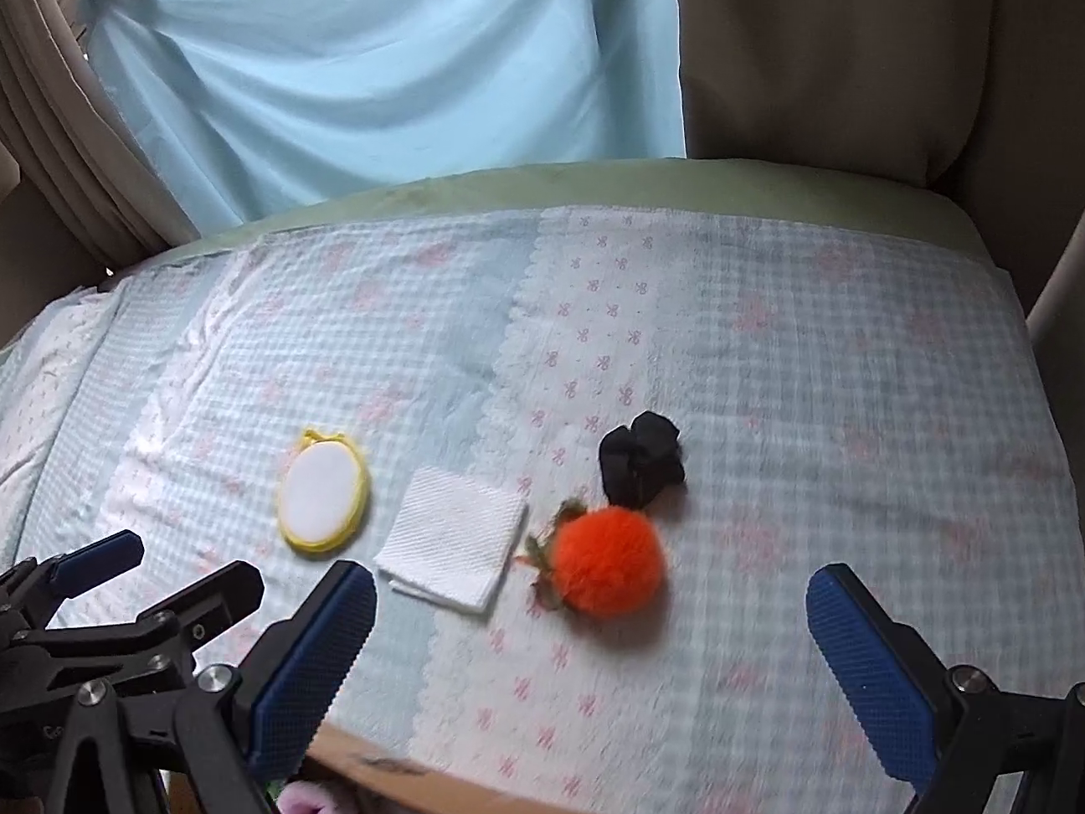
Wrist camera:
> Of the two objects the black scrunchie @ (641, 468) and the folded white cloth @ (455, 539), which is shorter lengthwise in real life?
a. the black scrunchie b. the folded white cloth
a
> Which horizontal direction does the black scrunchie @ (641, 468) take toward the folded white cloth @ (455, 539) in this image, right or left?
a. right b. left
b
